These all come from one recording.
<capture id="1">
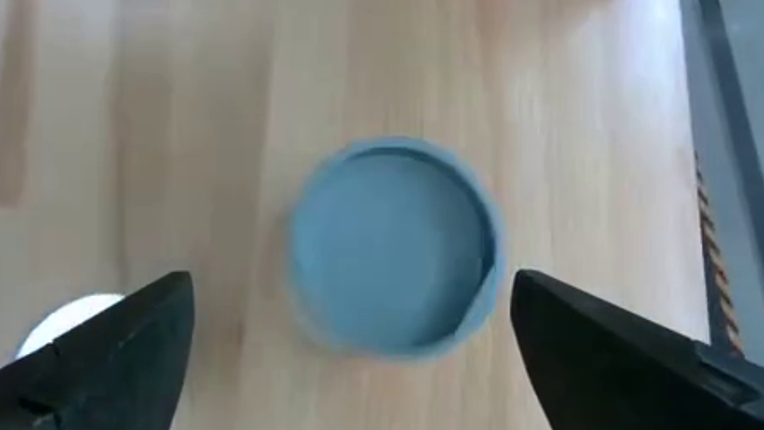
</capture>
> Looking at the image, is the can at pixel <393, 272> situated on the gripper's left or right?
The answer is right.
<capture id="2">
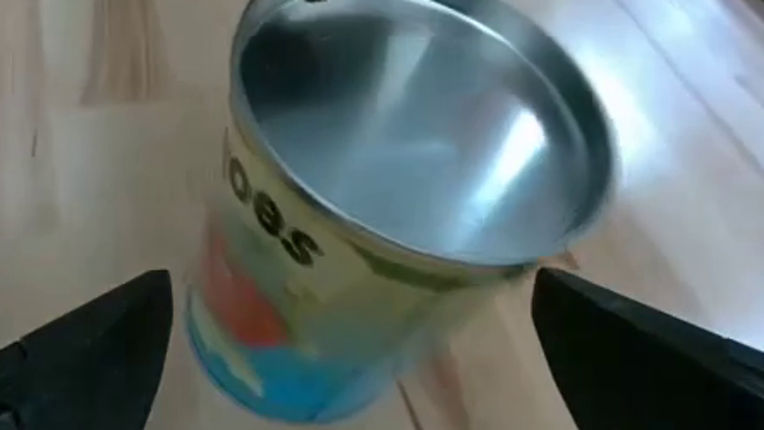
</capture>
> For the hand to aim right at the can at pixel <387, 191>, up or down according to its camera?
Should be up.
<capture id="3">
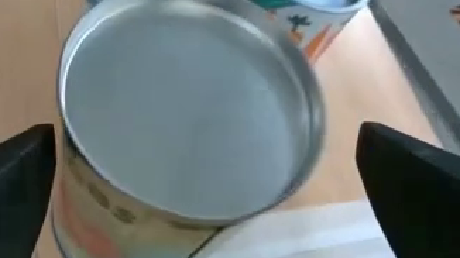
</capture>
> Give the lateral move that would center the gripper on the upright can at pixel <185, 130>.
Approximately 0.8 centimeters left.
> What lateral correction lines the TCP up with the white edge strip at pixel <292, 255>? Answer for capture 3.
It comes to 4.0 centimeters right.
